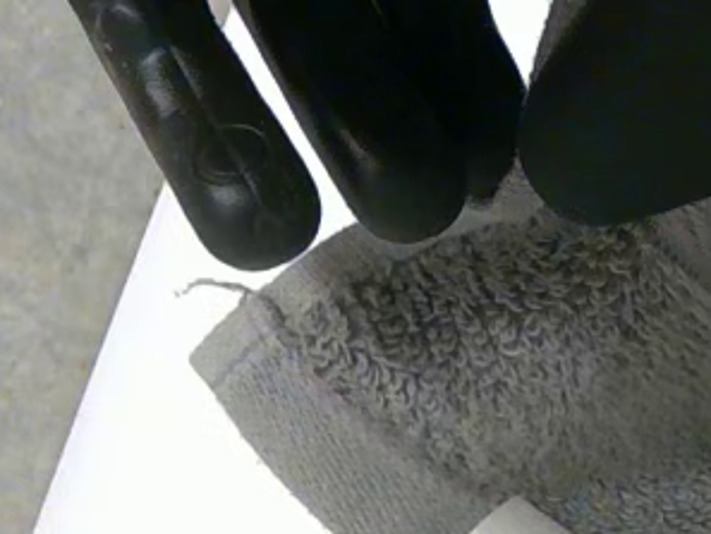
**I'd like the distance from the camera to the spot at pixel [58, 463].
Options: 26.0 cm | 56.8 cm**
56.8 cm

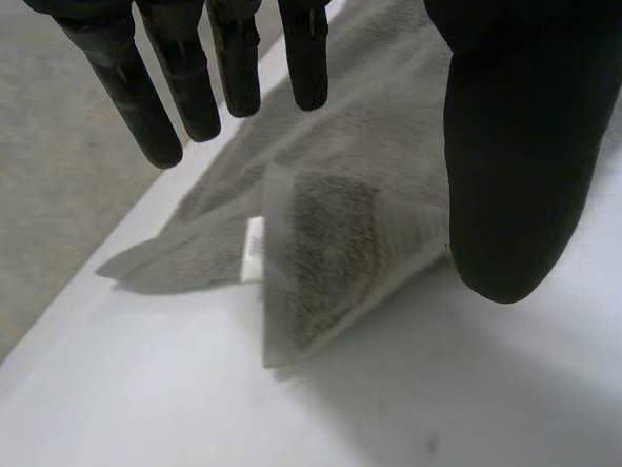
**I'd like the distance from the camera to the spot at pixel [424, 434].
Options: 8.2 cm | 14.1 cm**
14.1 cm

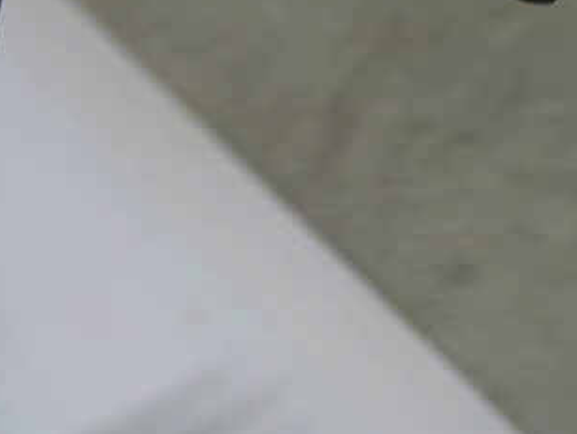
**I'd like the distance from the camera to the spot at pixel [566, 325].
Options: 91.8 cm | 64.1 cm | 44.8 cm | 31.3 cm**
64.1 cm

